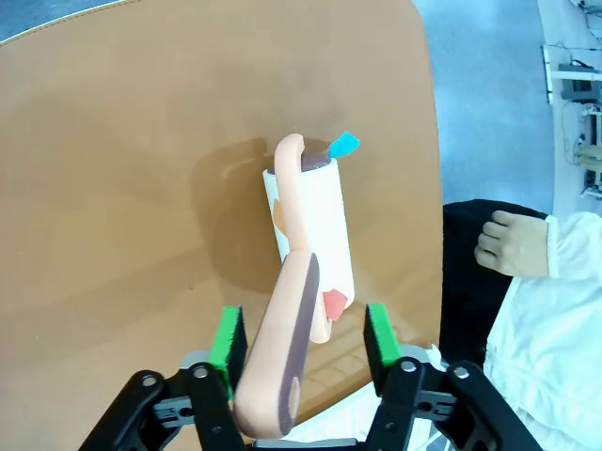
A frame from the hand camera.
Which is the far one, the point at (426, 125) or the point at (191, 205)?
The point at (426, 125).
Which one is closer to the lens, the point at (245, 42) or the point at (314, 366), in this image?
The point at (245, 42).
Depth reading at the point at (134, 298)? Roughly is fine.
203 mm.
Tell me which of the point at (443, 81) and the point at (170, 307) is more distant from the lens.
The point at (443, 81).
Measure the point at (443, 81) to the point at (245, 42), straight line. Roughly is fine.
1471 mm.
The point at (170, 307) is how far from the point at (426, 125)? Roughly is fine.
276 mm.
